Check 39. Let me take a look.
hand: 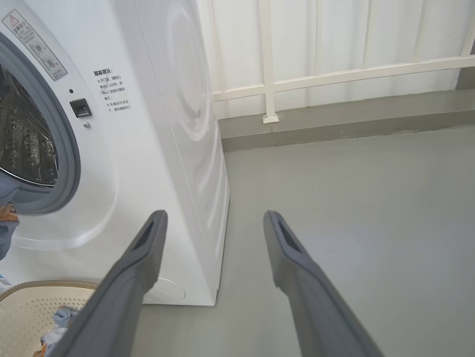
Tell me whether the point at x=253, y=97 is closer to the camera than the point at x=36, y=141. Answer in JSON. {"estimate": false}
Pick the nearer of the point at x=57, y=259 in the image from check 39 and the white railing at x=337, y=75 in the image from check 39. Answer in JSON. {"estimate": "point at x=57, y=259 in the image from check 39"}
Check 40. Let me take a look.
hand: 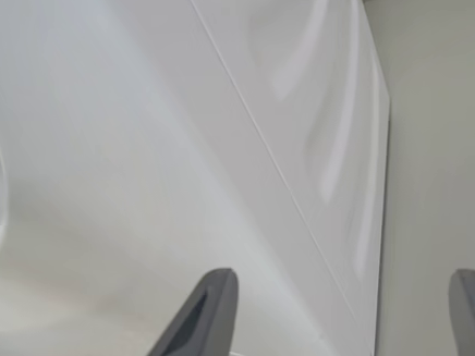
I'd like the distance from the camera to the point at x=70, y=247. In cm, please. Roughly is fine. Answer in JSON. {"estimate_cm": 32}
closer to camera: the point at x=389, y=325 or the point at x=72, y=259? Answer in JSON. {"estimate": "point at x=72, y=259"}
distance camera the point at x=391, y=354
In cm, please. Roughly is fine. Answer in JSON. {"estimate_cm": 44}
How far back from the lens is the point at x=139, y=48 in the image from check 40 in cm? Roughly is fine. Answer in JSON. {"estimate_cm": 22}
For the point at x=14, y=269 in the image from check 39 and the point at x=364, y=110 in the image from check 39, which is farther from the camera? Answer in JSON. {"estimate": "point at x=364, y=110 in the image from check 39"}
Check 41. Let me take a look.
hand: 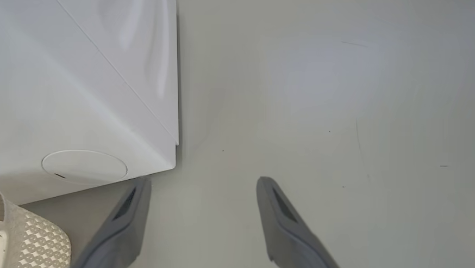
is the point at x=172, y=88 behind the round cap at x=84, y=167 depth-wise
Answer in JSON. {"estimate": true}
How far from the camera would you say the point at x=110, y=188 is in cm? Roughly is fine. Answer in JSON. {"estimate_cm": 40}
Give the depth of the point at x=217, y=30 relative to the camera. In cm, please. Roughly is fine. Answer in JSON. {"estimate_cm": 51}
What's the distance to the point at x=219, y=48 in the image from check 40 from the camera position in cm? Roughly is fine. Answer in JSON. {"estimate_cm": 27}
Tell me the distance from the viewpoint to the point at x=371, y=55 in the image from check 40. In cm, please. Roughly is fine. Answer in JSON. {"estimate_cm": 60}
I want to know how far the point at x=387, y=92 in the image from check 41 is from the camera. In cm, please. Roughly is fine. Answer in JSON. {"estimate_cm": 35}
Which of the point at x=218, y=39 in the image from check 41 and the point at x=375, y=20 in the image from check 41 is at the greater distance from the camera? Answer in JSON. {"estimate": "point at x=218, y=39 in the image from check 41"}
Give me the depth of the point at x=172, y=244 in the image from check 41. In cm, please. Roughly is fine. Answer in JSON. {"estimate_cm": 33}
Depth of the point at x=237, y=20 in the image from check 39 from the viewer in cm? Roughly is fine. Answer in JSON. {"estimate_cm": 91}
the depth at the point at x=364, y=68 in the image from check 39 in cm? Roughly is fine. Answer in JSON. {"estimate_cm": 102}
